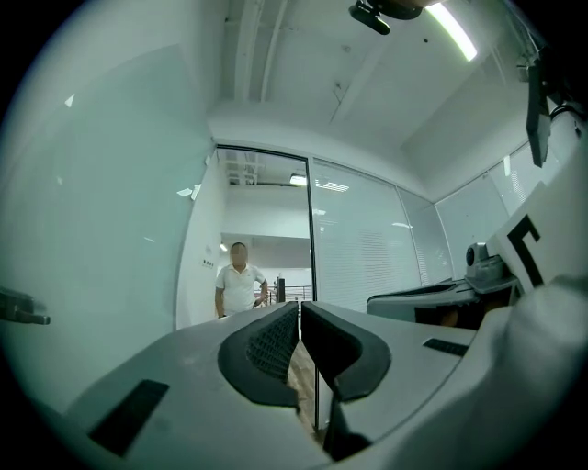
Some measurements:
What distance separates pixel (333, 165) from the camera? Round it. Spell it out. four feet
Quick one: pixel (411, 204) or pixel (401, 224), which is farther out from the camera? pixel (411, 204)
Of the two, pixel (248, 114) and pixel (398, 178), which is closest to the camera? pixel (248, 114)
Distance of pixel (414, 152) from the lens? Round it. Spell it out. seven feet
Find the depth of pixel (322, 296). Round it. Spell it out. three feet
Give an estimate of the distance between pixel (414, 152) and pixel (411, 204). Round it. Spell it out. five feet
